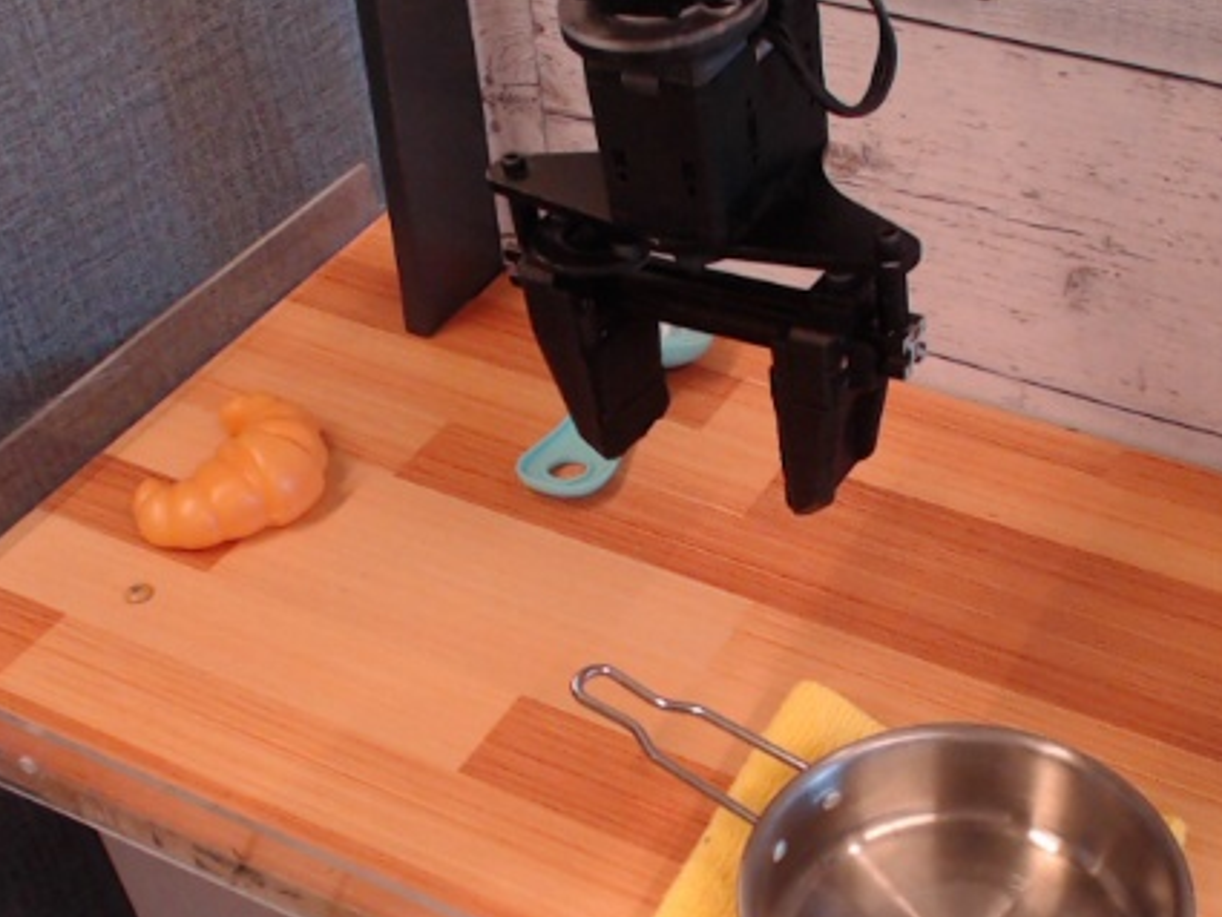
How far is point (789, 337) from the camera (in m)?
0.355
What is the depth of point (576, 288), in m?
0.377
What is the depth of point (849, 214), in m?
0.352
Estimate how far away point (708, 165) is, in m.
0.337
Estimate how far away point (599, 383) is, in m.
0.396
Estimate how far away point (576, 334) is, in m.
0.384
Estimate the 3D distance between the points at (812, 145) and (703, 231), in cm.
3.7
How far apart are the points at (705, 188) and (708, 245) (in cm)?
1.3
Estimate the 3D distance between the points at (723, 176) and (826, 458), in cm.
6.4
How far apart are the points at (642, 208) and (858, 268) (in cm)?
4.7
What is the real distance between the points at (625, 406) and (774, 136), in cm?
8.1
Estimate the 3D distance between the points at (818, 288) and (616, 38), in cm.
6.4
